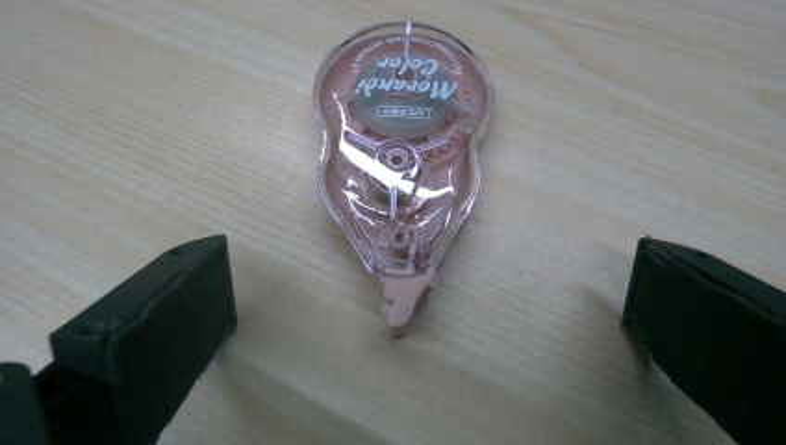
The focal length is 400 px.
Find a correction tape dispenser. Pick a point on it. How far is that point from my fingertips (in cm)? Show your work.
Where the fingertips would meet: pixel (424, 245), depth: about 11.2 cm
Correction tape dispenser: pixel (403, 86), depth: about 11.2 cm
Ahead = object depth - fingertip depth = 11.2 - 11.2 = 0.0 cm
Right of the fingertips: about -0.6 cm
Down from the fingertips: about -4.4 cm
Straight-line distance = sqrt(ahead^2 + right^2 + down^2) = sqrt(0.0^2 + (-0.6)^2 + (-4.4)^2) = 4.4 cm
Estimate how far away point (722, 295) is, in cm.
6.3
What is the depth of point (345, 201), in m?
0.103
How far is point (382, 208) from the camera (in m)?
0.101
